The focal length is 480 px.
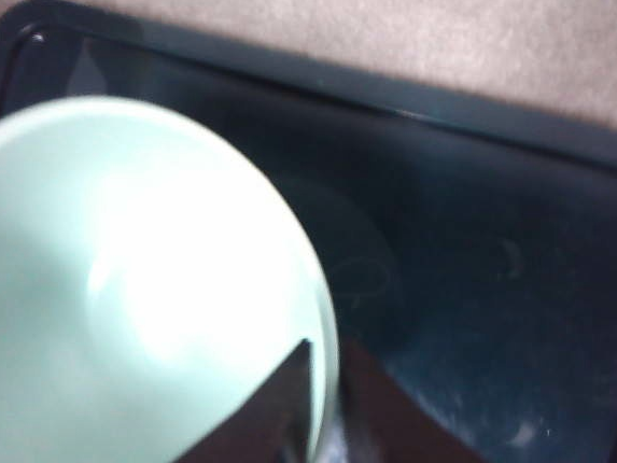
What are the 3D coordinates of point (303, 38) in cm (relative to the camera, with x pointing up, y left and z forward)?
(6.5, 0.2, 16.5)

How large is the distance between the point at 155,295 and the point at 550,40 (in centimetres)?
14.6

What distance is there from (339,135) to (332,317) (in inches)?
2.94

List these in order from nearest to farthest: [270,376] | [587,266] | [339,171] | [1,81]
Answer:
[270,376] < [587,266] < [339,171] < [1,81]

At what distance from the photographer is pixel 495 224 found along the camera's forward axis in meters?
0.143

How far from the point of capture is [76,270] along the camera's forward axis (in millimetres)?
157

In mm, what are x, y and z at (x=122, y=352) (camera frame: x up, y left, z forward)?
(-39, 60, 160)

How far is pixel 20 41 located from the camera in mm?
194

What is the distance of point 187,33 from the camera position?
0.566 ft

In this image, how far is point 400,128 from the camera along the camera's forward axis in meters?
0.152

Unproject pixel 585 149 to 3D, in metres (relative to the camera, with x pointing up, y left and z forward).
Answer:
(0.023, -0.077, 0.133)

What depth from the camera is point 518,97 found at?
0.144m

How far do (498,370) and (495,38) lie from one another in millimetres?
100

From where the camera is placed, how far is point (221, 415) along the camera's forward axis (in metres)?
0.151

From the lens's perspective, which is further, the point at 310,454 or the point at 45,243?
the point at 45,243

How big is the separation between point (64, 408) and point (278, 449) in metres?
0.101

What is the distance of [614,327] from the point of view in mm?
133

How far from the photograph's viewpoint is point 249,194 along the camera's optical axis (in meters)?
0.116

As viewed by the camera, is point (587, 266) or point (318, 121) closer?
point (587, 266)

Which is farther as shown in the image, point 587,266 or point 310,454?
point 587,266

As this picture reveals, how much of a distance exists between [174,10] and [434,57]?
0.312 feet

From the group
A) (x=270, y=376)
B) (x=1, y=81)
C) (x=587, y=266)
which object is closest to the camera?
(x=270, y=376)

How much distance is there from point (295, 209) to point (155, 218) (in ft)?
0.144
